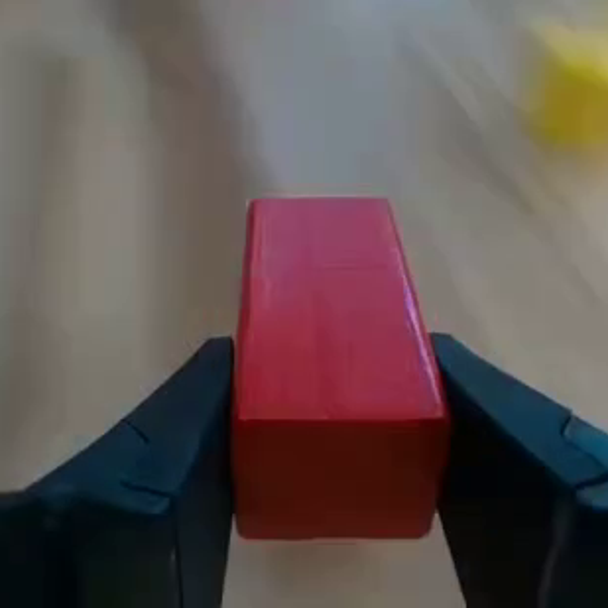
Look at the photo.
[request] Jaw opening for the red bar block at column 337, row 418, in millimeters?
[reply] I'd put it at 28 mm.
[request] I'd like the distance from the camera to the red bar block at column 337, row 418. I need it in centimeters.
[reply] 8.0 cm from the camera.
